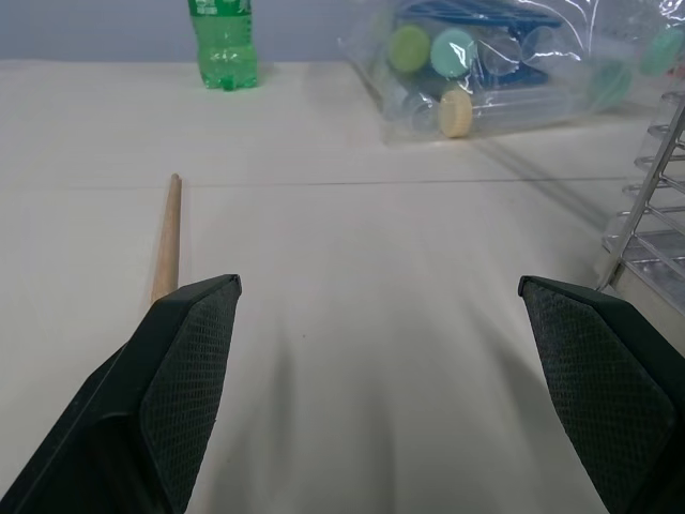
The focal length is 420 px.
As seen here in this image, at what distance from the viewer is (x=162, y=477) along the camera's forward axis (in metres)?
0.06

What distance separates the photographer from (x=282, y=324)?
162 millimetres

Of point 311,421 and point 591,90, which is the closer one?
point 311,421

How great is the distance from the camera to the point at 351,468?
0.12 m

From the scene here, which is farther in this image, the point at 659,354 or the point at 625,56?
the point at 625,56

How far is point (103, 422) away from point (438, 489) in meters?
0.09

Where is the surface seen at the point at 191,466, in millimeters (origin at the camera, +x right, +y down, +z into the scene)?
(-26, 36, 72)

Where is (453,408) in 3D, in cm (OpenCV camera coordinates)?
(3.5, 4.8, 13.2)

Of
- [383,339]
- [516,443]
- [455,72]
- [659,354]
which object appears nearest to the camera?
[659,354]

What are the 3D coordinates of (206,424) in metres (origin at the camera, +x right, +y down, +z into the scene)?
(-0.025, 0.031, 0.079)

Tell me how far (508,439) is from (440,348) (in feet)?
0.13

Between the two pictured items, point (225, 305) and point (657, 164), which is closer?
point (225, 305)

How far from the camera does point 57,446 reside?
5.4 cm

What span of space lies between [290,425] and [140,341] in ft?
0.24

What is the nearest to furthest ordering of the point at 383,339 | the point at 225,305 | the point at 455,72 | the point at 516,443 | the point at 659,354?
the point at 659,354 → the point at 225,305 → the point at 516,443 → the point at 383,339 → the point at 455,72

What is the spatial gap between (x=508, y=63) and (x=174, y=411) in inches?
13.86

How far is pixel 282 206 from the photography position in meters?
0.24

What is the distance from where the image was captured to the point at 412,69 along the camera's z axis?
1.119ft

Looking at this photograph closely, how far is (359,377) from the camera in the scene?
142 mm

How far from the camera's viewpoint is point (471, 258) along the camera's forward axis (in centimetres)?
20.3

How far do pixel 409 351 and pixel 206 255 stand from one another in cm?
10.6

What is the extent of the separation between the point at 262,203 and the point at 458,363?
145 millimetres

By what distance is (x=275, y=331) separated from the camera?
0.16 meters
